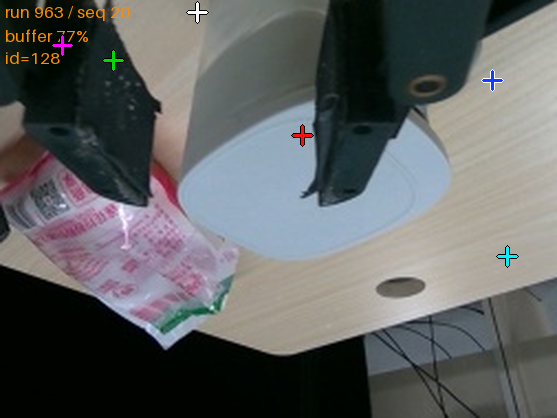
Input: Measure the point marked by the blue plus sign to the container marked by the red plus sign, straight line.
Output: Roughly 7.0 inches.
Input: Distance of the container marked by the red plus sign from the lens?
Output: I'd estimate 5.5 inches.
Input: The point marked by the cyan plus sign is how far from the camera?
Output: 17.3 inches or so.
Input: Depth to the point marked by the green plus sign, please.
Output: Somewhere near 3.3 inches.
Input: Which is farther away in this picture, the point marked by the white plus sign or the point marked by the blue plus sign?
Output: The point marked by the blue plus sign sits farther back.
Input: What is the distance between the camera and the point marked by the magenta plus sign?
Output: I'd say 2.9 inches.
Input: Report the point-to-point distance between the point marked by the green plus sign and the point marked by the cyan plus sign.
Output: Roughly 17.1 inches in a straight line.
